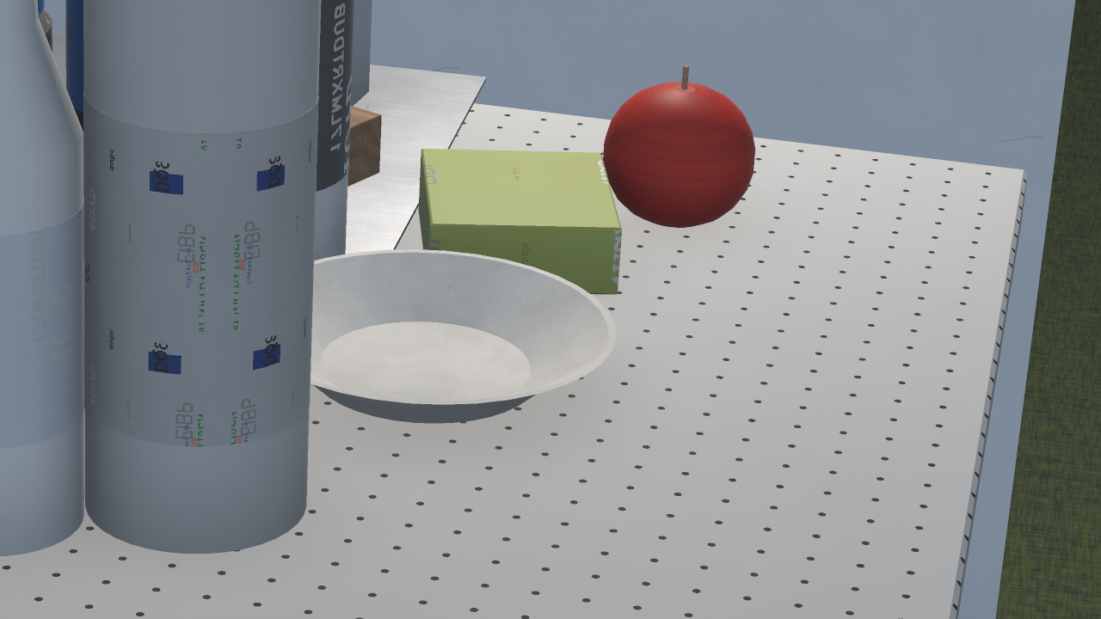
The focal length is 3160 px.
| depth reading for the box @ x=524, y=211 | 1.27 meters |
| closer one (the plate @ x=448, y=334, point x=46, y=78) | point x=46, y=78 |
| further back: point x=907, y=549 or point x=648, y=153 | point x=648, y=153 |
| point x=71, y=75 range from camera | 1.31 meters |
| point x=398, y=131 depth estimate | 1.43 meters |
